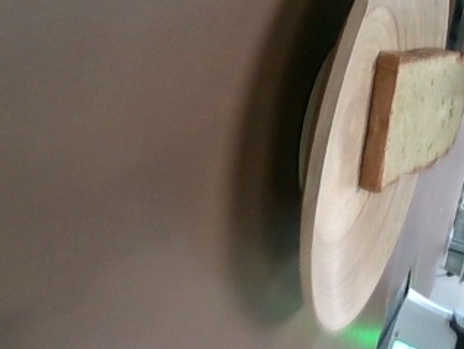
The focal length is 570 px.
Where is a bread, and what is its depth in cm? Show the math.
Position in the image: (419, 85)
Endpoints: (407, 174), (425, 49)
Size in pixels = sqrt((425 - 407)**2 + (174 - 49)**2) = 126 px
True size ~ 10.5 cm
Depth = focal length * true size / size in pixels = 570 * 10.5 / 126 = 47.5 cm
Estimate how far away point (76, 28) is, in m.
0.185
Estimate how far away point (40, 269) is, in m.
0.198
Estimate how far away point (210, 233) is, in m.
0.303
